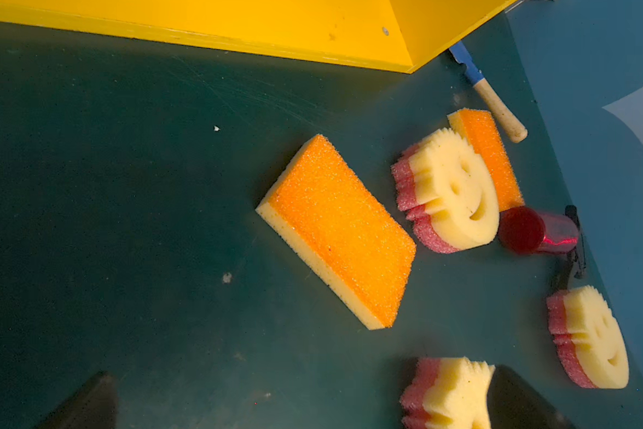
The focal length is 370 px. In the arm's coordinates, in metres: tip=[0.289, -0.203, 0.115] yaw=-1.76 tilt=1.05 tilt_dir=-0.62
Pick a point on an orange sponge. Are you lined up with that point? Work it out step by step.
Orange sponge: at (318, 207)
Where the gripper would land if it went straight down: (161, 379)
Offset right in the image: about 0.081 m
Offset up in the image: about 0.090 m
Image right, in the arm's axes = (cos(yaw), sin(yaw)) = (cos(-1.76), sin(-1.76)) = (-0.188, -0.982)
Image up, in the arm's axes = (-sin(yaw), cos(yaw)) = (0.982, -0.188)
Move = offset right * image right + offset up * image up = 0.081 * (-0.188, -0.982) + 0.090 * (0.982, -0.188) = (0.073, -0.096) m
Goal = tip + move = (0.289, -0.203) + (0.073, -0.096) = (0.362, -0.299) m
Length of the move = sqrt(0.073^2 + (-0.096)^2) = 0.121 m
Lined up (within 0.02 m)? 0.121 >= 0.02, so no
